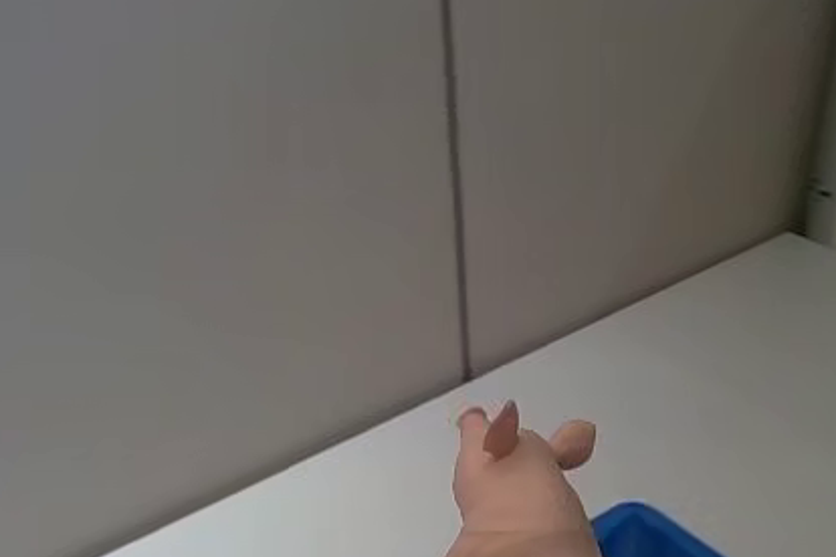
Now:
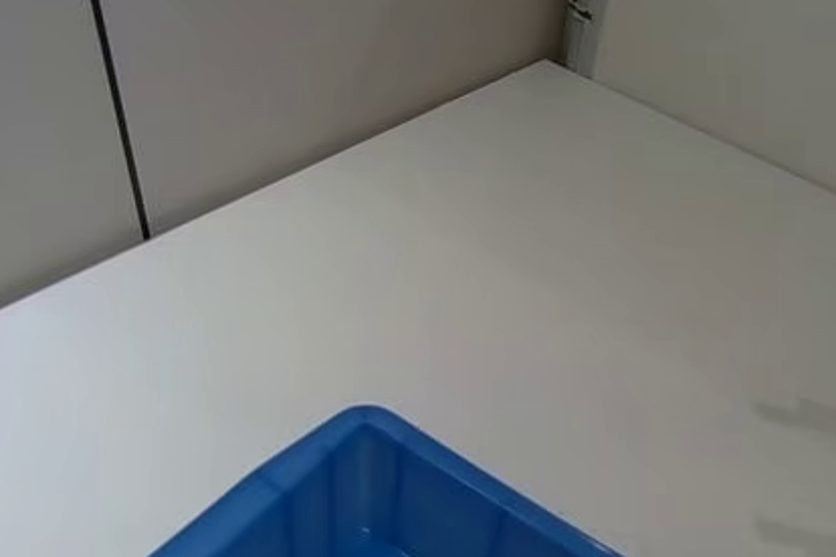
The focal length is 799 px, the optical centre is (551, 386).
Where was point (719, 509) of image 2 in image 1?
out of view
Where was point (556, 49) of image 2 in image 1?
[797, 222]
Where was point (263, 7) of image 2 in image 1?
[564, 209]
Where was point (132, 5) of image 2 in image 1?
[478, 215]
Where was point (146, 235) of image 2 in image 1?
[467, 376]
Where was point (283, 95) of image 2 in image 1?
[573, 271]
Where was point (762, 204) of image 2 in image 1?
out of view
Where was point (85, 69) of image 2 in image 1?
[444, 260]
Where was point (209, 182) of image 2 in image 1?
[514, 338]
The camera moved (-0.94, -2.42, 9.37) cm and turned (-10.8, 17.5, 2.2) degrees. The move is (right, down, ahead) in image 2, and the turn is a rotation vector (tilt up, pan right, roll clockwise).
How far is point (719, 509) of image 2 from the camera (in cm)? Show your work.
Match in image 1: out of view, so can't triangulate
Depth ≈ 39.6 cm
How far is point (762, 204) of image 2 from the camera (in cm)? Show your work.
Match in image 1: out of view, so can't triangulate
Depth ≈ 62.3 cm
